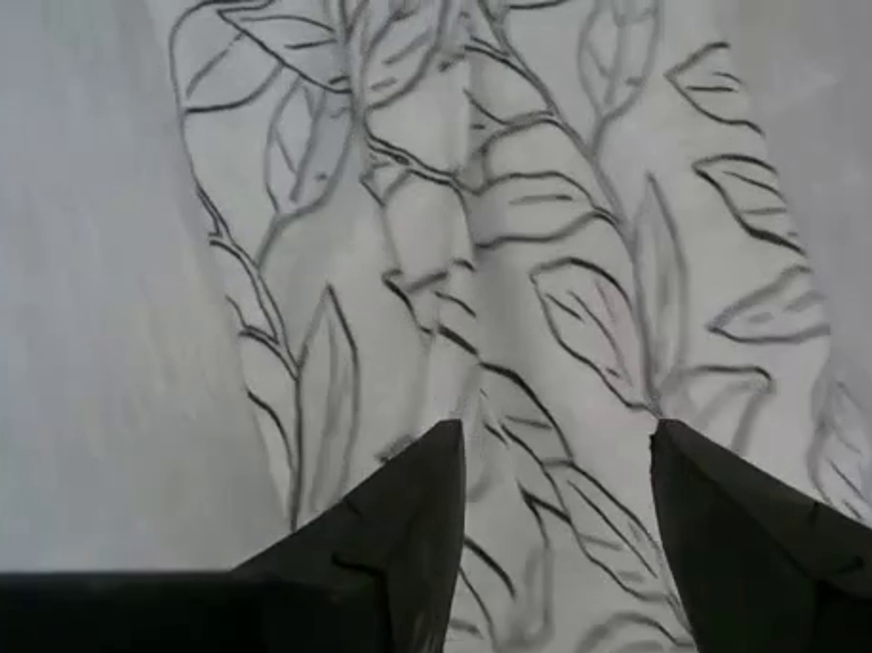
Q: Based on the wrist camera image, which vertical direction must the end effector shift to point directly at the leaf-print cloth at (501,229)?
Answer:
The gripper should go up.
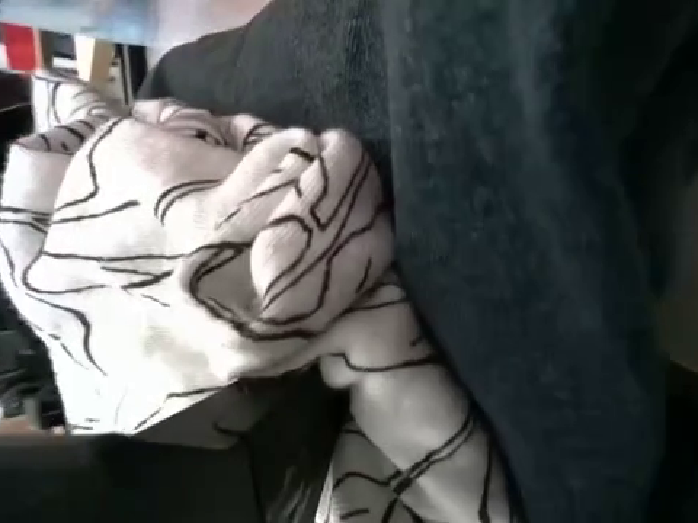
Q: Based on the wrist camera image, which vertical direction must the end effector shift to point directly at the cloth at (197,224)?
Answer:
The gripper should go up.
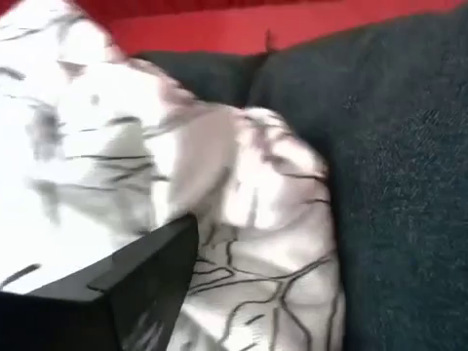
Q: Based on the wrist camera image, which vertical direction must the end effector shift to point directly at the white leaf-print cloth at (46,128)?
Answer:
The gripper should go up.
